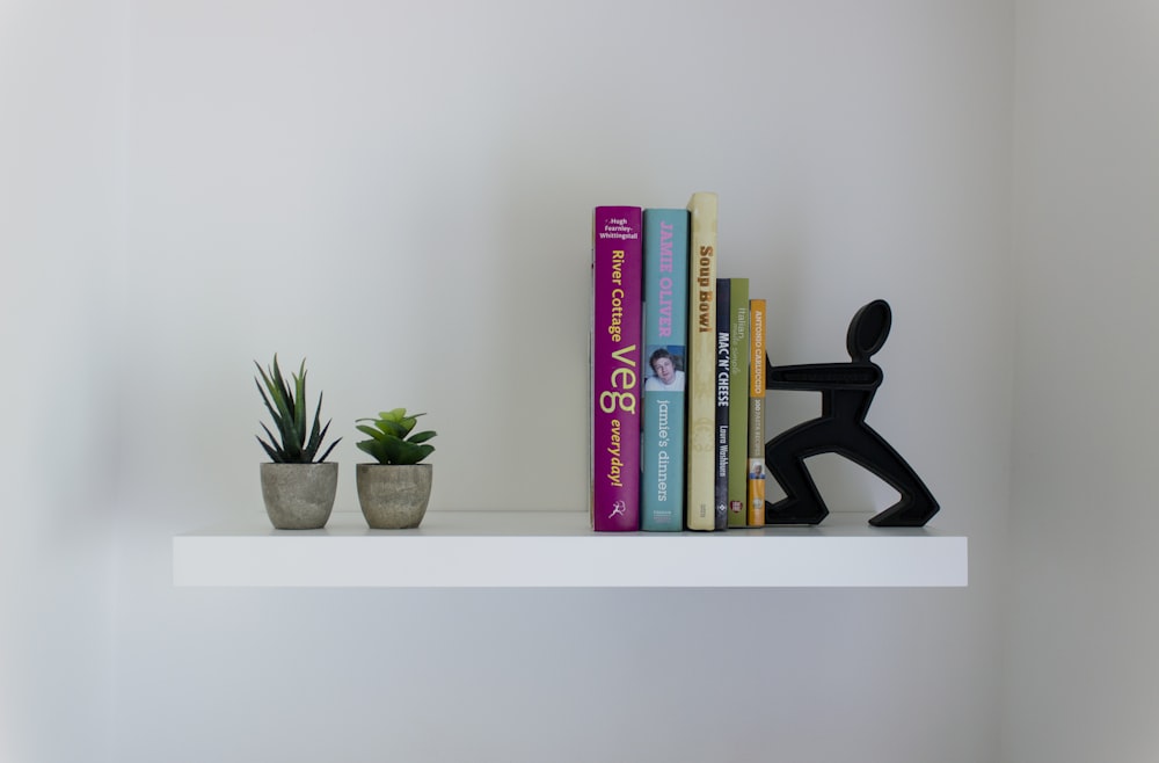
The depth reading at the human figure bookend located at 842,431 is 112 centimetres.
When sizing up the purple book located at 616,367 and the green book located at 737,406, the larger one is the purple book.
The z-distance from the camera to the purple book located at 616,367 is 106 centimetres.
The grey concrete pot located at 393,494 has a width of 6 centimetres.
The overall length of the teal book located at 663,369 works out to 25 centimetres.
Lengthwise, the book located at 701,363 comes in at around 26 centimetres.
